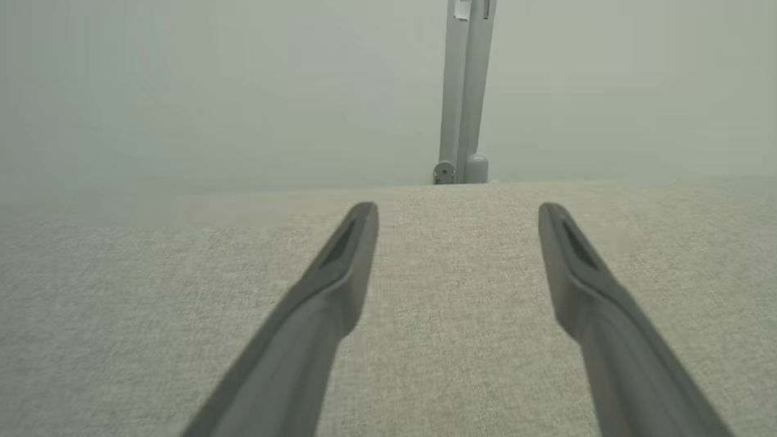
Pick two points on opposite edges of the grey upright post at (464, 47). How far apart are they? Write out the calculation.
Real size ≈ 7.0 cm
Edges: (445, 46), (490, 49)
Size in pixels = √((490 - 445)² + (49 - 46)²) = 45 px
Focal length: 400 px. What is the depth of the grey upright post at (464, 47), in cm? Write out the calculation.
Depth = focal length × real size / size in pixels = 400 × 7.0 / 45 = 62.2 cm
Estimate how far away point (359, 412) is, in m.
0.175
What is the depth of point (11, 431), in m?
0.157
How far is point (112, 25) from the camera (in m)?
0.489
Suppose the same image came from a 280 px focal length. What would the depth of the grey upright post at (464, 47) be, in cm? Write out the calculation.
Depth = focal length × real size / size in pixels = 280 × 7.0 / 45 = 43.6 cm
